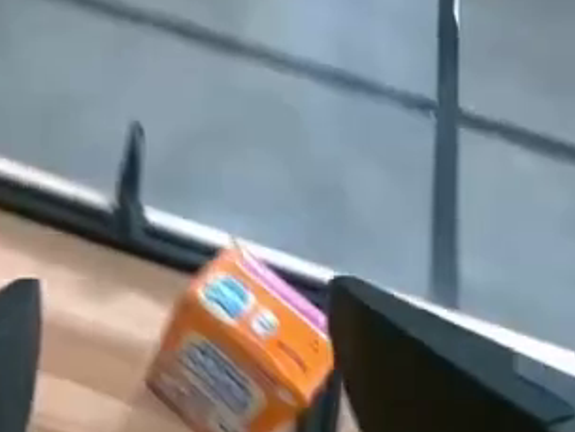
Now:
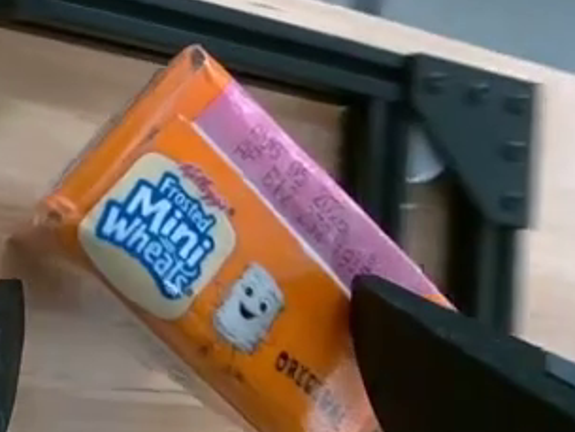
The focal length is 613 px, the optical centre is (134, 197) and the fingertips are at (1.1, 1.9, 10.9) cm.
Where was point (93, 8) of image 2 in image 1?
[168, 243]
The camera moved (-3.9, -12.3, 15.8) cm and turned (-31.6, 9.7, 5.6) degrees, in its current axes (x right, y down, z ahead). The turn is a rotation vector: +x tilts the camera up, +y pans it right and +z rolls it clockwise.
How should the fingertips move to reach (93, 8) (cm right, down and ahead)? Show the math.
In image 1: (168, 243)
Lens distortion: small
Corrected for the turn = (168, 243) rotated by (31.6, -9.7, -5.6) degrees = (45, -119)
Disparity in y = -119 - 8 = -127 px
Pixels from centre = -119 - 197 = -316 px
Depth = (focal length * move down - pixels from centre * move ahead) / disparity = (613 * (-12.3) - (-316) * 15.8) / (-127) = (-7539.9 - (-4992.8)) / (-127) = -2547.1 / (-127) = 20.1 cm
Right of the camera = (x - centre x) * depth / focal length = (93 - 134) * 20.1 / 613 = -1.3 cm
Down from the camera = (y - centre y) * depth / focal length = (8 - 197) * 20.1 / 613 = -6.2 cm
From the fingertips = (right, down, depth) - fingertips = (-1.3, -6.2, 20.1) - (1.1, 1.9, 10.9) = (-2.4, -8.1, 9.2) cm
Would closing now pinch that exact spot? no
